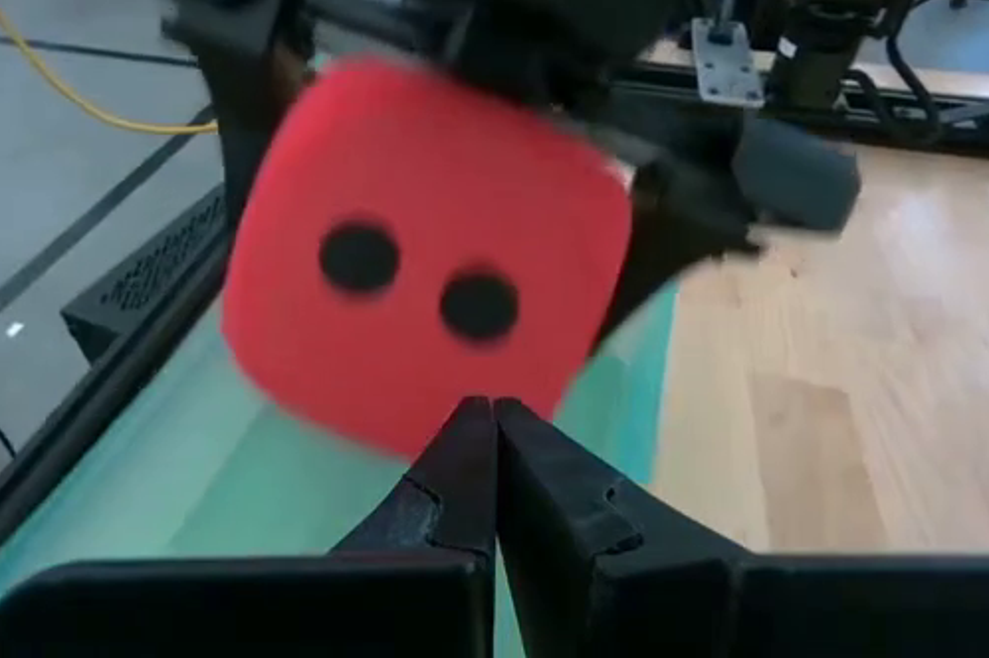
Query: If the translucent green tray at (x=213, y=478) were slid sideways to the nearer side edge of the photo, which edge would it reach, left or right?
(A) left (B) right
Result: (A)
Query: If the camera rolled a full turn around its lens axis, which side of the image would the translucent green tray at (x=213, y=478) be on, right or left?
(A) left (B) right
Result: (A)
